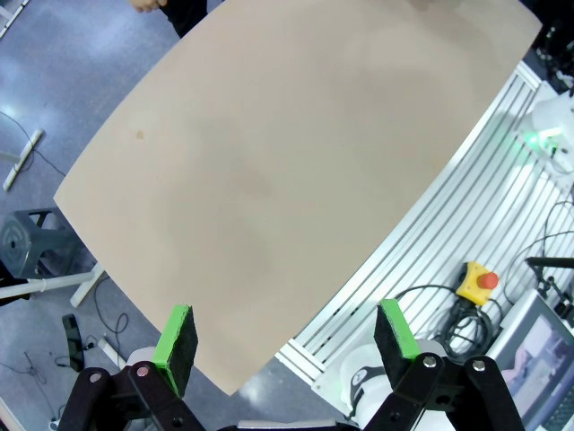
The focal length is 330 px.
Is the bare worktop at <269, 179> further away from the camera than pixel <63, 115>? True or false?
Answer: false
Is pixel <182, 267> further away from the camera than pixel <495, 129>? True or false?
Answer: false
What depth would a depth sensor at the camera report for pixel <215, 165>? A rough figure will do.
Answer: about 0.60 metres
